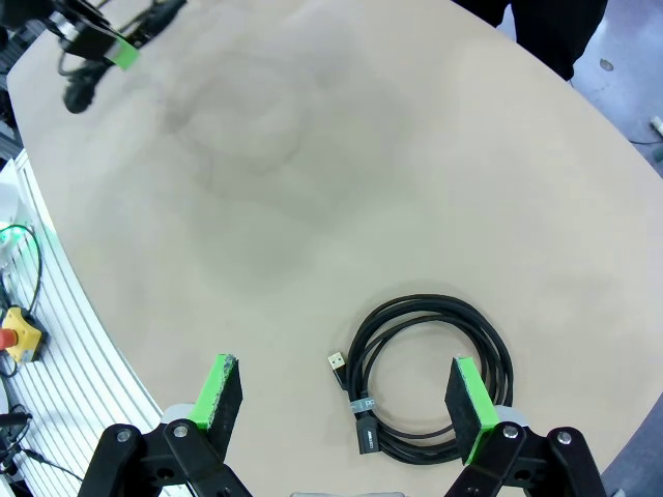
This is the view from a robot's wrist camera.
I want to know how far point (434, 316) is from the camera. It's about 12.8 in away.
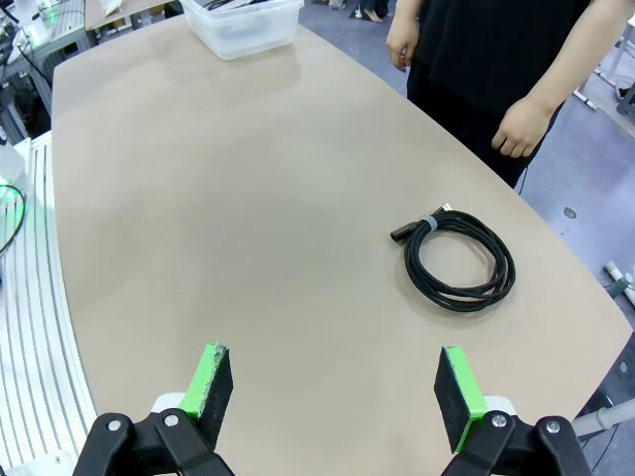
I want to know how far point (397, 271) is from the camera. It's about 16.3 in away.
